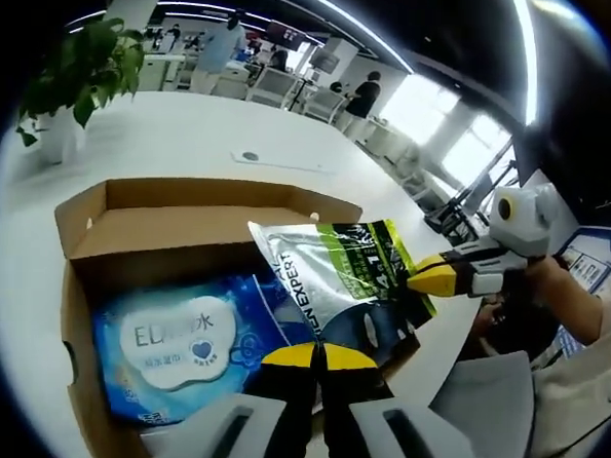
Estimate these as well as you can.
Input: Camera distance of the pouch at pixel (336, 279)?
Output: 6.3 inches
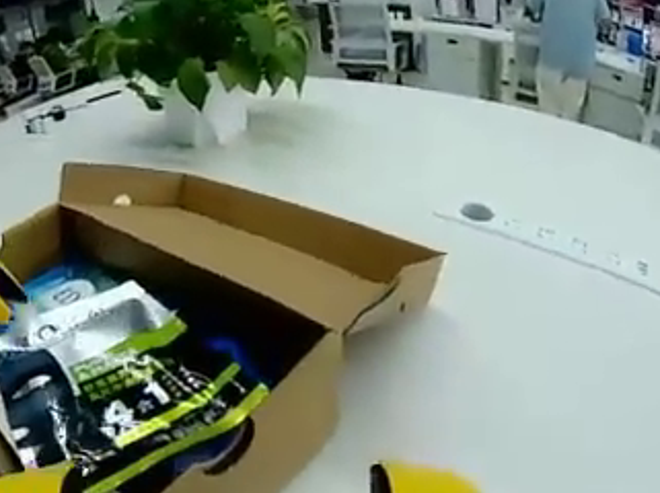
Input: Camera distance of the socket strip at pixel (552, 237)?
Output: 17.5 inches
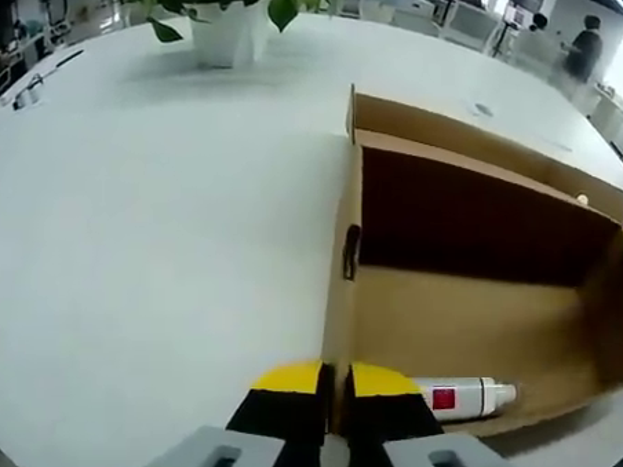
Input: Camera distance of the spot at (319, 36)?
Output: 23.4 inches
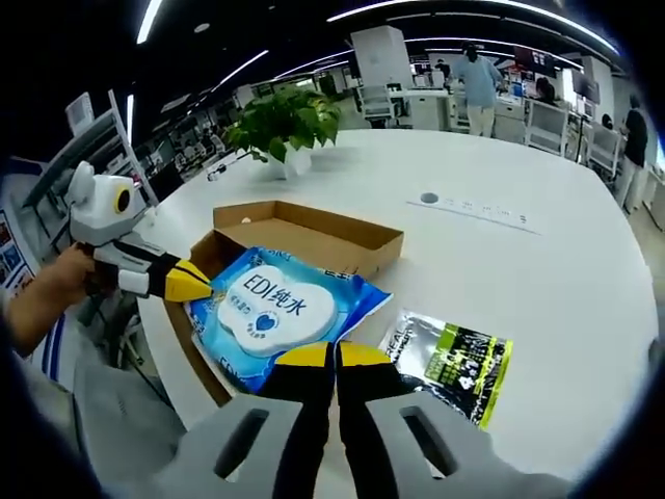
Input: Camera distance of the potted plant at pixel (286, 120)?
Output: 21.2 inches
